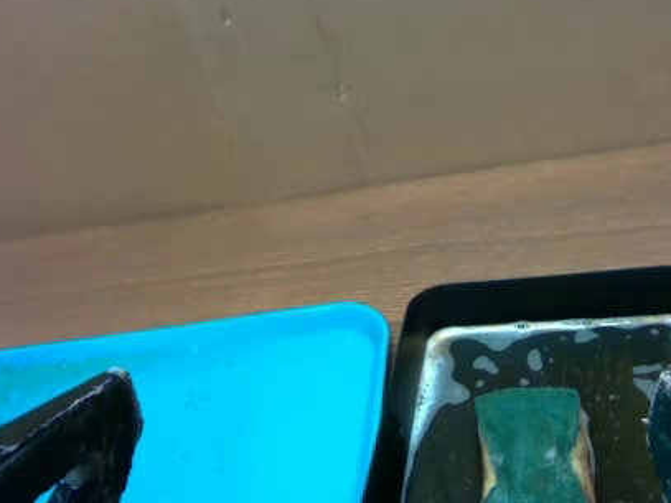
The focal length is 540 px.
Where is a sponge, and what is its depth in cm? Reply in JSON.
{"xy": [533, 418], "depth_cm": 26.5}
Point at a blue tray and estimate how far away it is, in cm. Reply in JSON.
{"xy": [258, 385], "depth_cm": 37.6}
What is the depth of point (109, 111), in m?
0.66
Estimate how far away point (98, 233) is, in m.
0.73
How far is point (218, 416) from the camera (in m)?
0.36
